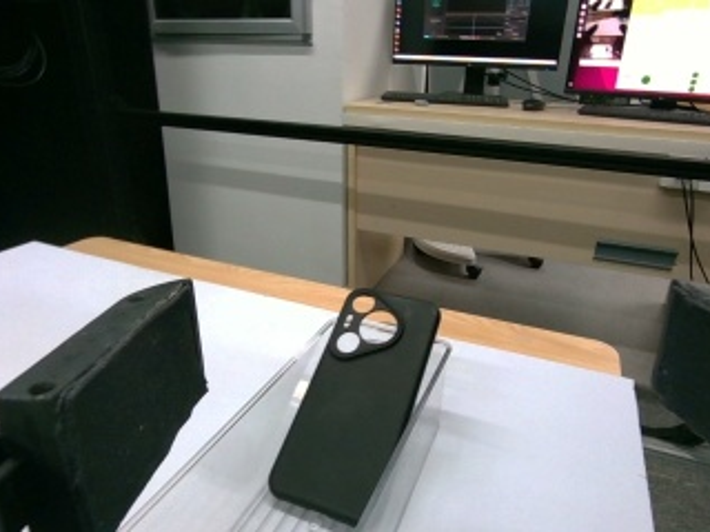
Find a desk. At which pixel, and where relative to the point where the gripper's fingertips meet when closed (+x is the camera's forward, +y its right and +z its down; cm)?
(582, 187), offset (123.7, 63.9, -23.3)

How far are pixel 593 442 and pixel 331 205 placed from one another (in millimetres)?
1401

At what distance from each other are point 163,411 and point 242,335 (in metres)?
0.434

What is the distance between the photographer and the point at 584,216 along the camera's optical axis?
137.6 centimetres

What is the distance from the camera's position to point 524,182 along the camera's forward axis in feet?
4.636

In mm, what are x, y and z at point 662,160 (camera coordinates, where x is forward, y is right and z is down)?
(961, 638, -219)

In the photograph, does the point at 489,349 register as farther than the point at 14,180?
No

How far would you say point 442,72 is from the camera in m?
2.229

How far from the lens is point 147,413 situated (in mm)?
76

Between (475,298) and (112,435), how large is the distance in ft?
6.411

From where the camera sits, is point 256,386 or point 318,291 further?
point 318,291

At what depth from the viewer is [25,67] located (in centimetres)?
145.7

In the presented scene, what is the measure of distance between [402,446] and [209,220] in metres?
1.803

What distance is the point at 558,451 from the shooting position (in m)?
0.353

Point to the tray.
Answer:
(236, 455)

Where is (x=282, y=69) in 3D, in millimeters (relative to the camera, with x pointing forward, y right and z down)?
(1560, -230, -631)

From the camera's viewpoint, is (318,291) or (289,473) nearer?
(289,473)

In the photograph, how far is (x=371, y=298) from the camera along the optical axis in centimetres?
38.6

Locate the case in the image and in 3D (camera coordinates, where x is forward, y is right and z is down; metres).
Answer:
(358,404), at (0.330, 0.003, 0.095)

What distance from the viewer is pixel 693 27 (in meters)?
1.362
